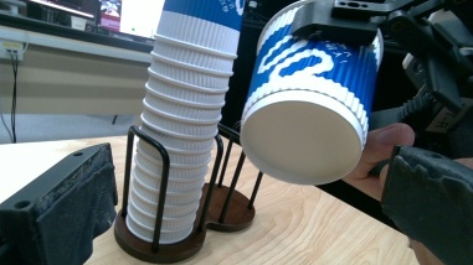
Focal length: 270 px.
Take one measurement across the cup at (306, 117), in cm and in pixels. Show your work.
Physical size ≈ 7.1 cm
Edges: (292, 182), (323, 41)
Apparent size = √((323 - 292)² + (182 - 41)²) = 144 px
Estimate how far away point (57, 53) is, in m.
1.33
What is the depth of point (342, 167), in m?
0.12
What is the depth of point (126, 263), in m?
0.27
